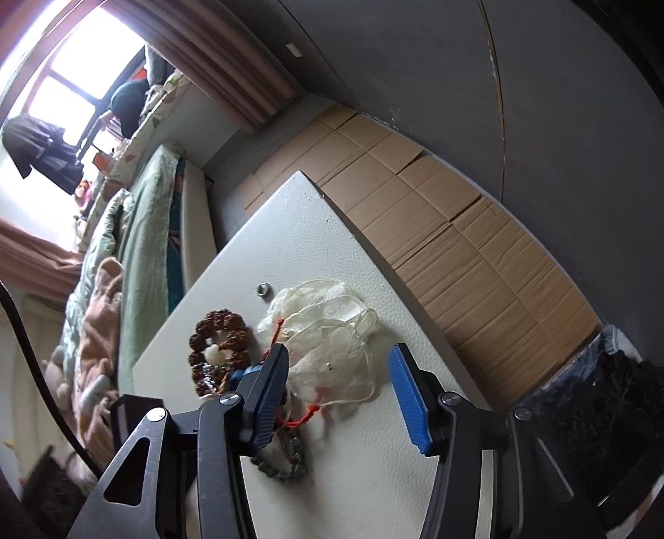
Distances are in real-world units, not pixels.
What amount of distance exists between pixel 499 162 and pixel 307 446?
0.589 m

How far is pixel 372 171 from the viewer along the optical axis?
773mm

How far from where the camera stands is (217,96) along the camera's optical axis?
973 millimetres

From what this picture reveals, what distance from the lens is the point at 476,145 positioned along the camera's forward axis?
45.0 centimetres

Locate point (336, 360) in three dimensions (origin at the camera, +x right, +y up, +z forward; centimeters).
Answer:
(0.1, -4.2, 14.0)

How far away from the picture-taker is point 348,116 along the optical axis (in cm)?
95.1

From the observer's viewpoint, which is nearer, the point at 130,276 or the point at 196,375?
the point at 196,375

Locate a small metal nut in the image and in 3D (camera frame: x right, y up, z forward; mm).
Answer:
(264, 289), at (-59, -4, 206)

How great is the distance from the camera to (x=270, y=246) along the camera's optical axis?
0.219 meters

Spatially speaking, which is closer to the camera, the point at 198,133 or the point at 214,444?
the point at 214,444

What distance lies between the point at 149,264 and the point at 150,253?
0.049 m

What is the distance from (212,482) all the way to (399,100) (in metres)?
0.813

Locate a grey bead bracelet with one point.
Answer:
(286, 460)

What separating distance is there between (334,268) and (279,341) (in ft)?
0.204

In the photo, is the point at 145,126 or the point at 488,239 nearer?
the point at 488,239

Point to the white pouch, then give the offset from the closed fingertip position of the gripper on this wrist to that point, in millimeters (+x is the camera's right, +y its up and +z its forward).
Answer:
[332, 332], offset (-3, 10, 12)

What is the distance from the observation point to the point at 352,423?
13.6 centimetres

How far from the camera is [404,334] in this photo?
0.447 feet

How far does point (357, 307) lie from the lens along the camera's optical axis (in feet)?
0.473

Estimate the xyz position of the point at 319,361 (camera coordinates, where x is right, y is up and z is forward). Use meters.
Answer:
(-0.009, -0.045, 0.144)
